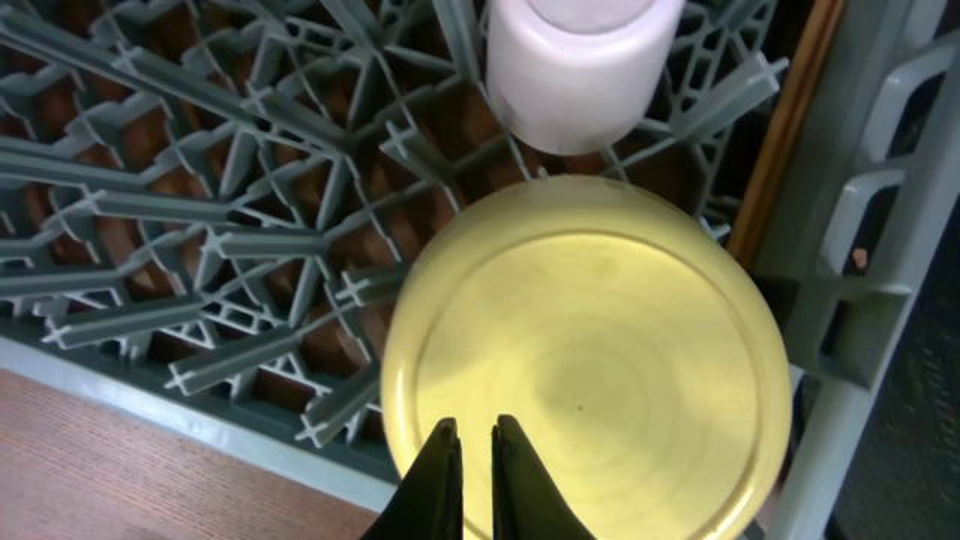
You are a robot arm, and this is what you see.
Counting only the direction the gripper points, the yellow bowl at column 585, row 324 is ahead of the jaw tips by 4 cm.
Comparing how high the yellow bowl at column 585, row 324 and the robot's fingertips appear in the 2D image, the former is higher.
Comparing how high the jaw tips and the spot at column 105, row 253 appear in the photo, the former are lower.
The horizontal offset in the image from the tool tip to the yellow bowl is 3 cm right.
